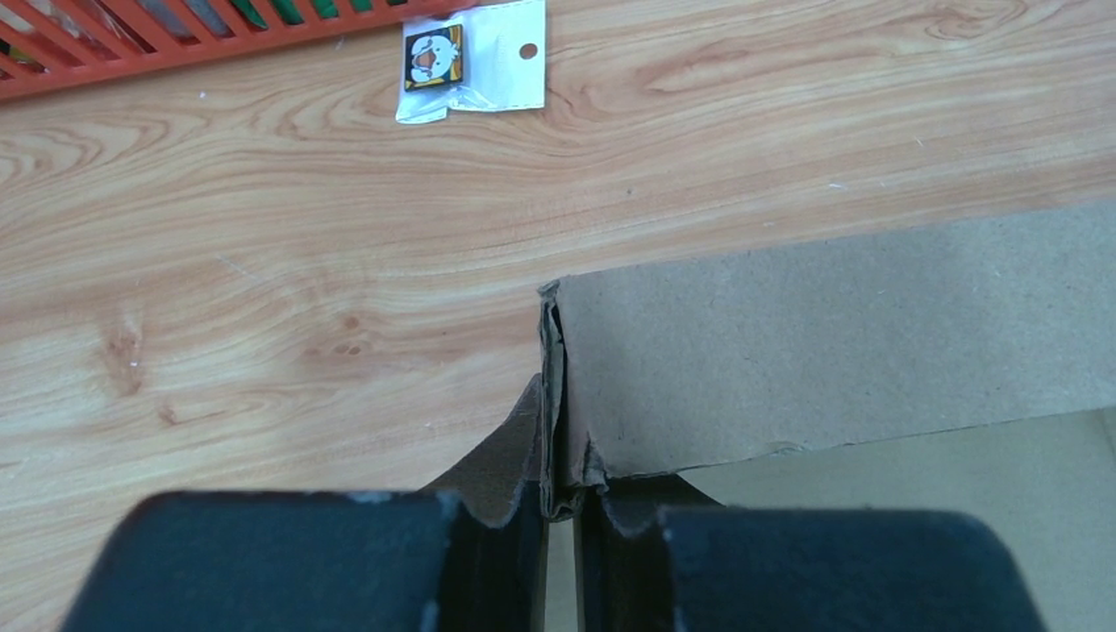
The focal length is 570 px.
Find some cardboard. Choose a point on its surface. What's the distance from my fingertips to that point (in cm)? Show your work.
Where the fingertips would meet: pixel (562, 388), depth ~ 14.9 cm
Cardboard: pixel (866, 339), depth ~ 8.0 cm
Forward = object depth - fingertip depth = 8.0 - 14.9 = -6.9 cm
Right of the fingertips ~ 4.4 cm
Down from the fingertips ~ -1.5 cm
Straight-line distance = sqrt(forward**2 + right**2 + down**2) = sqrt((-6.9)**2 + 4.4**2 + (-1.5)**2) = 8.3 cm
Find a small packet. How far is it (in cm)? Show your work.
Position in the image: (474, 53)
Opposite edges: (403, 70), (543, 52)
Span in pixels = sqrt((543 - 403)**2 + (70 - 52)**2) = 141 px
True span ~ 6.0 cm
Distance from the camera = focal length * true span / span in pixels = 570 * 6.0 / 141 = 24.3 cm
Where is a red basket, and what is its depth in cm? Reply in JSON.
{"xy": [125, 45], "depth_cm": 22.1}
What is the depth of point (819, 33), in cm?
24.7
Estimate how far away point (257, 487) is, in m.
0.211
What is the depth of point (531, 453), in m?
0.093
